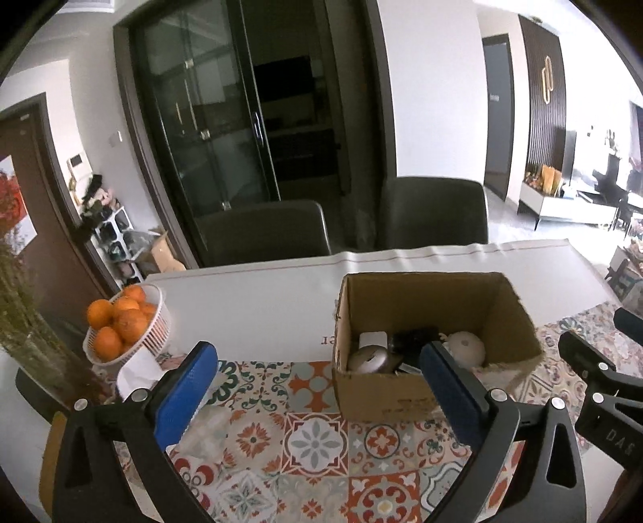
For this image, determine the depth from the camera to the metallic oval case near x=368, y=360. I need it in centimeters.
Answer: Maybe 32 centimeters.
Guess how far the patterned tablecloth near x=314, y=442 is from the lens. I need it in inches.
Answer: It's about 11 inches away.
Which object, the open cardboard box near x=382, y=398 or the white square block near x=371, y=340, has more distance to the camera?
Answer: the white square block
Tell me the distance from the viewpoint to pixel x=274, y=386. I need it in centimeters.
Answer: It's about 37 centimeters away.
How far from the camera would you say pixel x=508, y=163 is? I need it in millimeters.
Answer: Close to 2040 millimeters.
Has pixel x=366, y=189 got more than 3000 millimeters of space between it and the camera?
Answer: No
